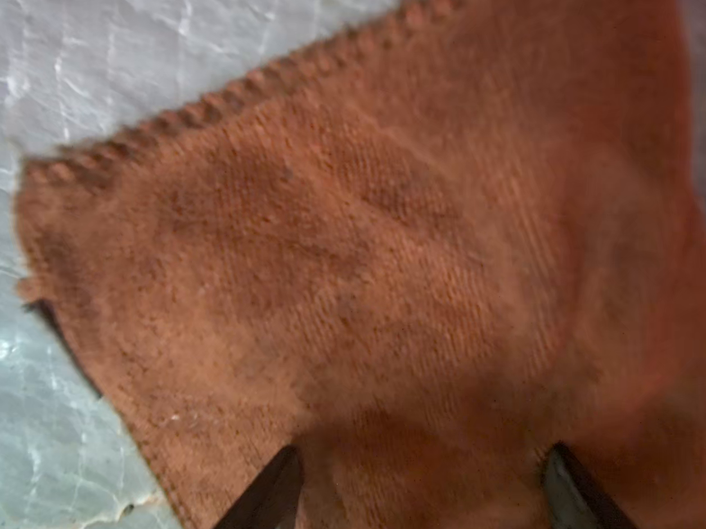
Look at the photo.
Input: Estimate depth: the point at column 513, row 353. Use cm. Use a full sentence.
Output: The camera is separated from the point at column 513, row 353 by 8.1 cm.
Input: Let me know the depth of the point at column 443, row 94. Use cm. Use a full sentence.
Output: Looking through the camera, the point at column 443, row 94 is about 7.2 cm away.
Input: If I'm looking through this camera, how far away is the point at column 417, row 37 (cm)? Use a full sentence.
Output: From the lens, the point at column 417, row 37 is about 7.3 cm away.
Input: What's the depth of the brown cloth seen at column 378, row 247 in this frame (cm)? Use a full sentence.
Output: The brown cloth seen at column 378, row 247 is at a depth of 8.3 cm.
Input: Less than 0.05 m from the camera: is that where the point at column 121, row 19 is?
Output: Nope
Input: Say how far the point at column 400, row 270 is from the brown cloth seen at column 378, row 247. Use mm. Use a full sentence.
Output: From the point at column 400, row 270 to the brown cloth seen at column 378, row 247 it is 7 mm.
